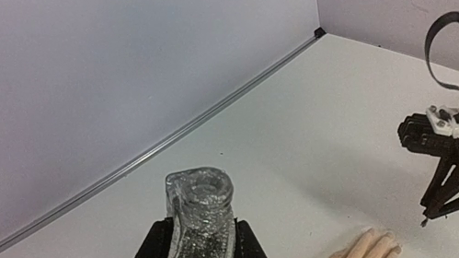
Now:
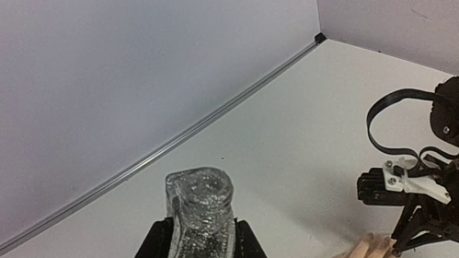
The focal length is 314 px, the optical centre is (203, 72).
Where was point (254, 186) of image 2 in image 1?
[254, 182]
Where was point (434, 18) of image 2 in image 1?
[435, 13]
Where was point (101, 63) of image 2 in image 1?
[99, 57]
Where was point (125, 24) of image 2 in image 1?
[123, 18]
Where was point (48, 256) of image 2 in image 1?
[47, 253]
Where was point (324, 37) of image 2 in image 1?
[323, 31]
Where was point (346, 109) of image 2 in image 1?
[346, 104]
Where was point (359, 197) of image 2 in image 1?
moved
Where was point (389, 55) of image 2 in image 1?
[390, 50]
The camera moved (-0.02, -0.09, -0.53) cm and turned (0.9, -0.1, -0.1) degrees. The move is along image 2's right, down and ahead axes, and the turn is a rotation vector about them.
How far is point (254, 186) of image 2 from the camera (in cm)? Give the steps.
Match in image 1: (254, 182)
Lens distortion: too large to triangulate
Depth: about 48.4 cm
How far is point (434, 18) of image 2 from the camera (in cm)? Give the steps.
Match in image 1: (435, 13)
Lens distortion: too large to triangulate
Depth: about 55.7 cm
